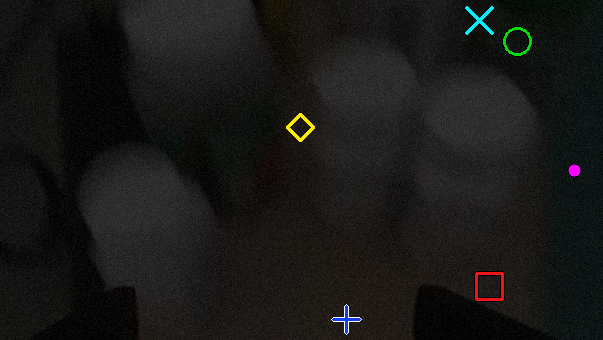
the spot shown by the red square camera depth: 10 in
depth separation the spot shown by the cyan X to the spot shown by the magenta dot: 7 in
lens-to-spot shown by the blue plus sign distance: 10 in
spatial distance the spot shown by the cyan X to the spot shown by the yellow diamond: 4 in
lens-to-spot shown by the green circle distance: 11 in
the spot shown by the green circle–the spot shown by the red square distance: 4 in
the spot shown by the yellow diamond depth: 13 in
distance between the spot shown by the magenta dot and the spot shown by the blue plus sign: 11 in
